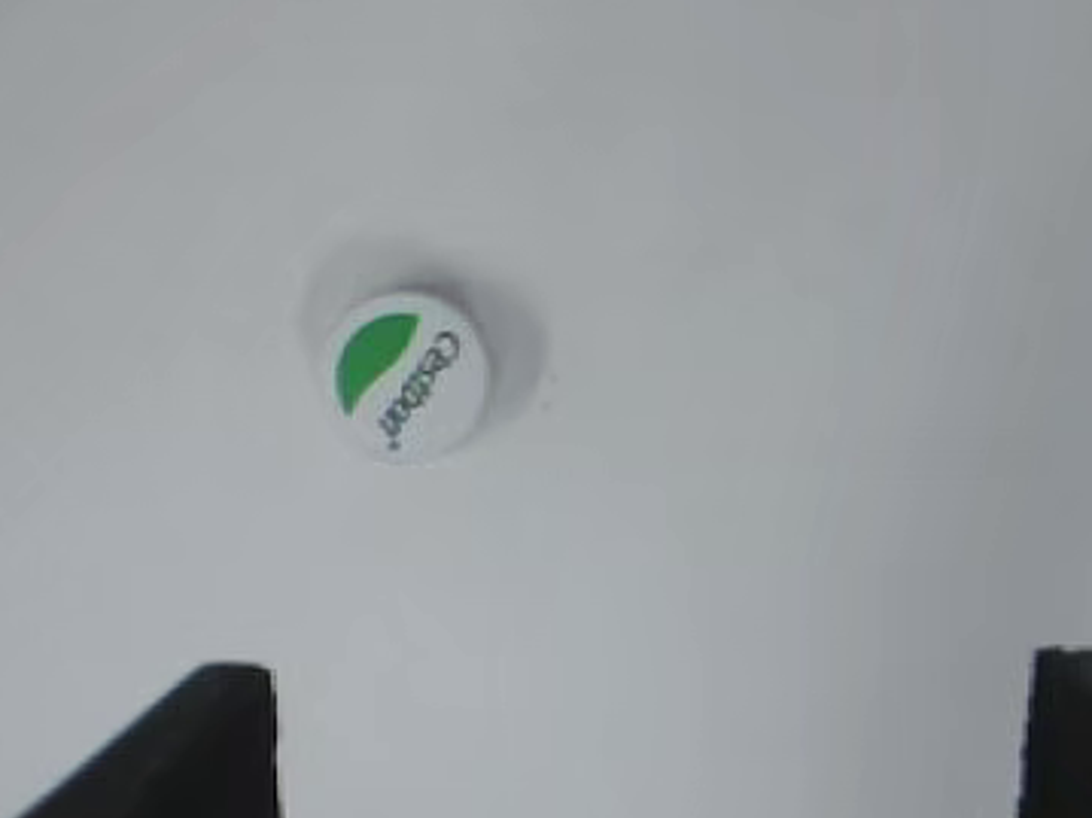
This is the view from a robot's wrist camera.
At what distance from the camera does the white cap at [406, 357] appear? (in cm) 26.1 centimeters
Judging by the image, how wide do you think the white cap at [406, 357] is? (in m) 0.027 meters
